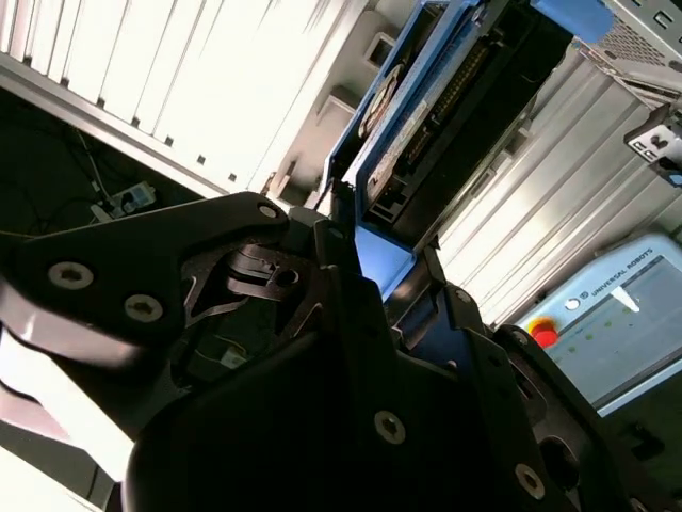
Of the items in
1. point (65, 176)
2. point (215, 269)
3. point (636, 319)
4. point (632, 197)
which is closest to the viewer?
point (215, 269)

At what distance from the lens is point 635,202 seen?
47.8cm

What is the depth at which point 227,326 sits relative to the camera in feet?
5.285

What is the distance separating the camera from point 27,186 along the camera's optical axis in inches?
54.61

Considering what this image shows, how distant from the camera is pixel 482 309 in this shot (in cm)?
56.4

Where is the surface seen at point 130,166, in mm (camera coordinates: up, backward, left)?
(278, -1338, 666)

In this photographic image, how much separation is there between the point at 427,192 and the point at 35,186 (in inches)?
64.54

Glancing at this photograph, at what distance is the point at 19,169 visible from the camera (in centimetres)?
136.1

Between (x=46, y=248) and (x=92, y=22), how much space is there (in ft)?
1.483

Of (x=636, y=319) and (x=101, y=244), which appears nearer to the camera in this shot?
(x=101, y=244)

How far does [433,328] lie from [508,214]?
0.420 meters

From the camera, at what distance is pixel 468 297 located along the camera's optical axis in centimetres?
12.7

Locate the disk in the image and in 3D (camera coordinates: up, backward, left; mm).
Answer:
(425, 117), at (41, -127, -26)

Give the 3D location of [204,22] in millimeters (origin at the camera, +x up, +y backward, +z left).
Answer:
(224, -406, 131)

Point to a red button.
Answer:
(544, 334)

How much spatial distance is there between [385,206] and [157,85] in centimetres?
40.1

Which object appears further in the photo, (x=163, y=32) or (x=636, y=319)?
(x=636, y=319)

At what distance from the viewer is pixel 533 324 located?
1.734 feet

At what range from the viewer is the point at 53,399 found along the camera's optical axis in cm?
6.7
